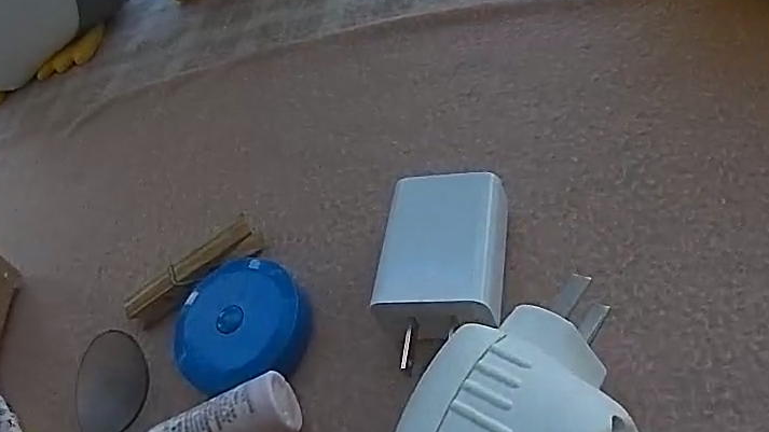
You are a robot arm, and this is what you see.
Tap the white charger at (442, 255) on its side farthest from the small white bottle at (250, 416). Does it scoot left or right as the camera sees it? left
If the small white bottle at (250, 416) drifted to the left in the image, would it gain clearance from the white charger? yes
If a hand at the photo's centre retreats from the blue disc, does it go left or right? right
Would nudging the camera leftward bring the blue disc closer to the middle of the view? yes
